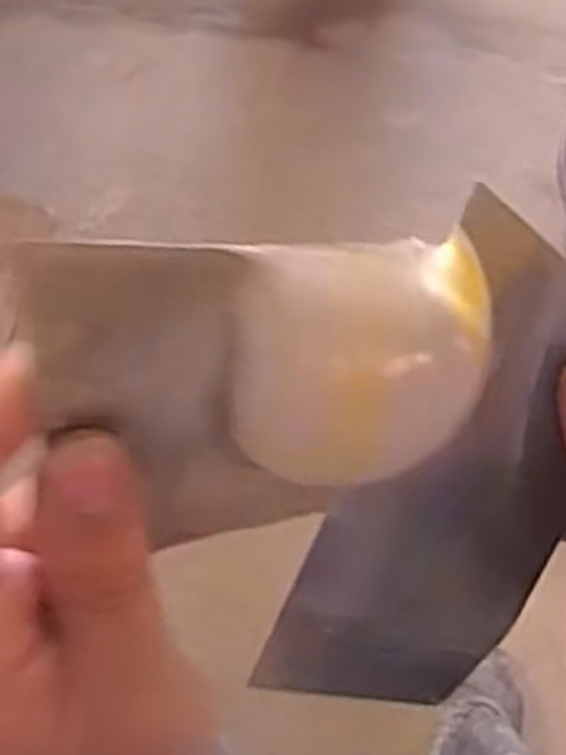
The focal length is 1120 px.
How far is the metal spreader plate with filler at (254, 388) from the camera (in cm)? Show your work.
Endpoints: (17, 335), (491, 319)
Real size ≈ 10.5 cm
Size in pixels = sqrt((491 - 17)^2 + (335 - 319)^2) = 474 px
Depth = focal length * real size / size in pixels = 1120 * 10.5 / 474 = 24.8 cm
